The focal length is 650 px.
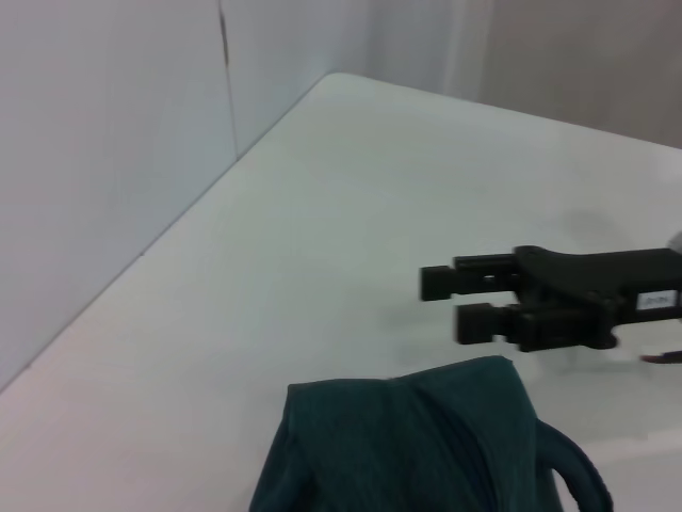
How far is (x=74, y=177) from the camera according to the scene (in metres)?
0.444

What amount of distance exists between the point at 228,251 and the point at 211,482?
0.685 feet

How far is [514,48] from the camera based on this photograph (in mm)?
1115

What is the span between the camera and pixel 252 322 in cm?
50.2

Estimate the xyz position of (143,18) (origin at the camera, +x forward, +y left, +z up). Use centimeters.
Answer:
(45.4, 13.2, 16.7)

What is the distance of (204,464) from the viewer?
0.417 meters

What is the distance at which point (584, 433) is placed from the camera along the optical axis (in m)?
0.439

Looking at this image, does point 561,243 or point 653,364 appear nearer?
point 653,364

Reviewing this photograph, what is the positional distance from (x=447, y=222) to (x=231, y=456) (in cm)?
28.8

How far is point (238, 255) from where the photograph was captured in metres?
0.553

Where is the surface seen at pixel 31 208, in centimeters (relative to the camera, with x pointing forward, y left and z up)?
(41.8, 19.3, 3.2)

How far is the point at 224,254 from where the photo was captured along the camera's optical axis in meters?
0.553

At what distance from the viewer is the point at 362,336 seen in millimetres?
493

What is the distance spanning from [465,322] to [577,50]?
840 mm

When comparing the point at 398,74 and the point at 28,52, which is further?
the point at 398,74

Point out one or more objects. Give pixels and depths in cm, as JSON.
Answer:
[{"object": "wall", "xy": [108, 159], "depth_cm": 47.0}, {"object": "table", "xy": [319, 244], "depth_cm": 56.6}]

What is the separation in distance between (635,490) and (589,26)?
32.88 inches
